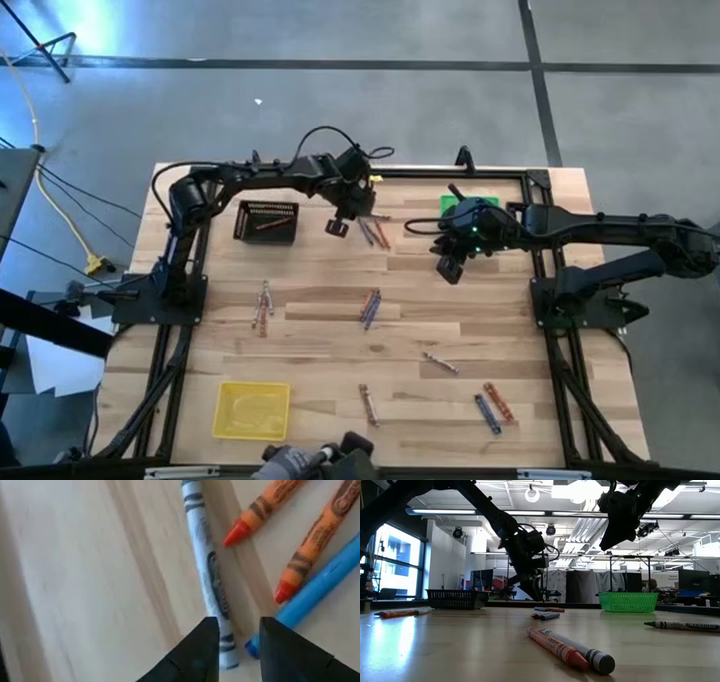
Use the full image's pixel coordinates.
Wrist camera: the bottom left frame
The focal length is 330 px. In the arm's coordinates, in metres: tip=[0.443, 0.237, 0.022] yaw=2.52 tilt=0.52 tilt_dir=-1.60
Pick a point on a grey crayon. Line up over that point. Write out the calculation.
Grey crayon: pixel (209, 565)
Where the gripper would land: (258, 627)
Offset right in the picture ~ -0.019 m
Offset up in the picture ~ 0.026 m
Picture right, in the arm's axes = (cos(yaw), sin(yaw)) = (cos(2.52), sin(2.52)) = (-0.813, 0.582)
Picture up, in the arm's axes = (-sin(yaw), cos(yaw)) = (-0.582, -0.813)
Move = offset right * picture right + offset up * picture up = -0.019 * (-0.813, 0.582) + 0.026 * (-0.582, -0.813) = (0.000, -0.032) m
Target = tip + move = (0.443, 0.237) + (0.000, -0.032) = (0.443, 0.205) m
Length of the move = sqrt(0.000**2 + (-0.032)**2) = 0.032 m
Lined up to begin with (within 0.02 m)? 0.032 >= 0.02, so no
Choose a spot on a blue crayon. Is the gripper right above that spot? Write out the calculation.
Blue crayon: pixel (344, 565)
Where the gripper would land: (258, 627)
Offset right in the picture ~ 0.034 m
Offset up in the picture ~ 0.024 m
Picture right, in the arm's axes = (cos(yaw), sin(yaw)) = (cos(2.52), sin(2.52)) = (-0.813, 0.582)
Picture up, in the arm's axes = (-sin(yaw), cos(yaw)) = (-0.582, -0.813)
Move = offset right * picture right + offset up * picture up = 0.034 * (-0.813, 0.582) + 0.024 * (-0.582, -0.813) = (-0.042, 0.000) m
Target = tip + move = (0.443, 0.237) + (-0.042, 0.000) = (0.401, 0.237) m
Length of the move = sqrt((-0.042)**2 + 0.000**2) = 0.042 m
Lined up (within 0.02 m)? 0.042 >= 0.02, so no
